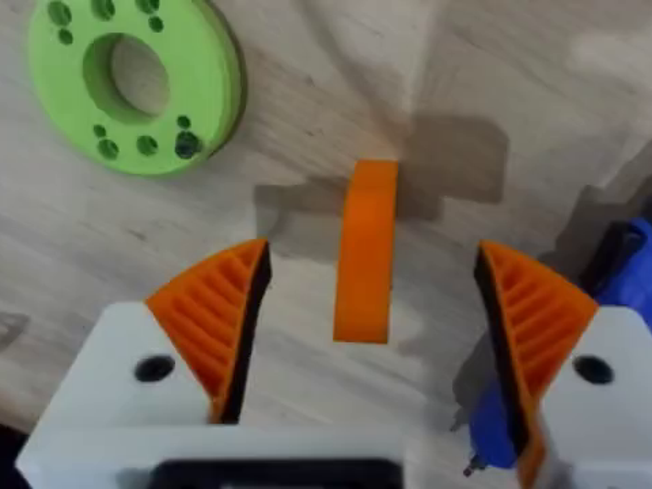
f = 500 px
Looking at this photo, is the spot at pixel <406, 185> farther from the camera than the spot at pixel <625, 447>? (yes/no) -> yes
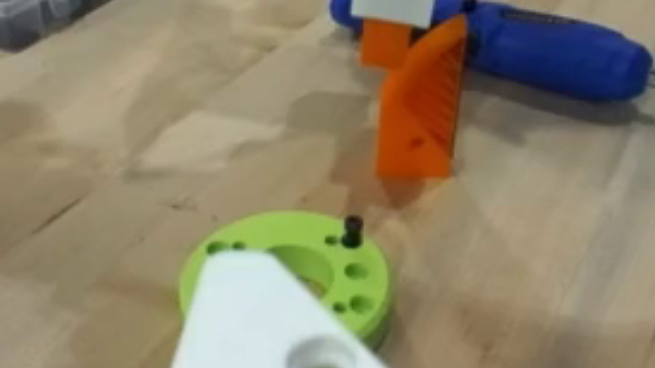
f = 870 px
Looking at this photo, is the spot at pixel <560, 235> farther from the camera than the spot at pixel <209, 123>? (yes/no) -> no
